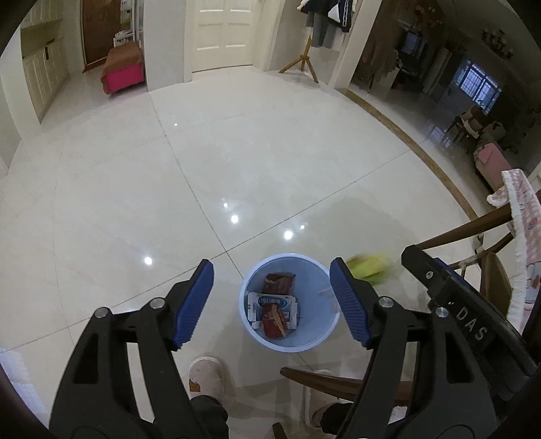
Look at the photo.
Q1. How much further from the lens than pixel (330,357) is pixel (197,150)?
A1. Around 42.6 cm.

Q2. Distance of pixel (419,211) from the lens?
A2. Around 107.9 cm.

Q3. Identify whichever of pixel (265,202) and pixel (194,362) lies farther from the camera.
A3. Pixel (265,202).

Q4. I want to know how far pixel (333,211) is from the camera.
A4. Around 93.2 cm.

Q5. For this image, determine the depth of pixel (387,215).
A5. Around 99.0 cm.

